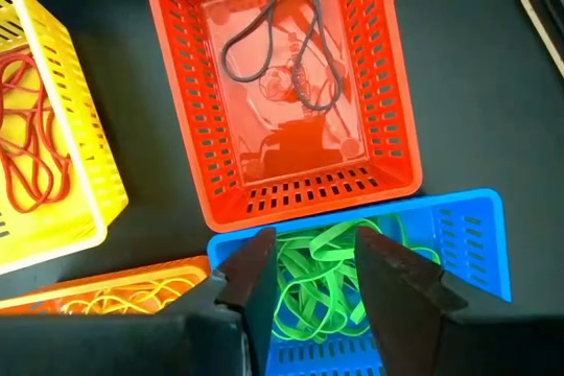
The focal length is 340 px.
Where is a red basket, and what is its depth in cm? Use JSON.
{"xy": [290, 104], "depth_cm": 22.1}
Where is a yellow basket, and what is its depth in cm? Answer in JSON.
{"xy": [42, 230], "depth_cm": 23.8}
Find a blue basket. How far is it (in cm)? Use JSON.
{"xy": [469, 251], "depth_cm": 19.7}
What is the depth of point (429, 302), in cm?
6.2
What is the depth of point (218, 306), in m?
0.060
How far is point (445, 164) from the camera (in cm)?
22.5
